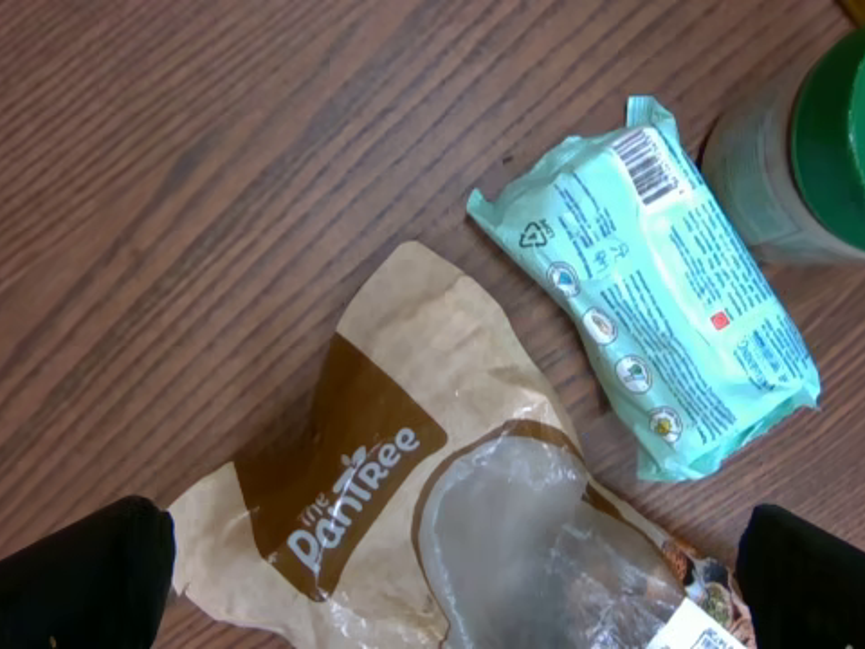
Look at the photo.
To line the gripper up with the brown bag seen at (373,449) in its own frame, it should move 2 centimeters to the left and 5 centimeters down.
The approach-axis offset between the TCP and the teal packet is 12 centimeters.
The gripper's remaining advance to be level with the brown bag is 8 centimeters.
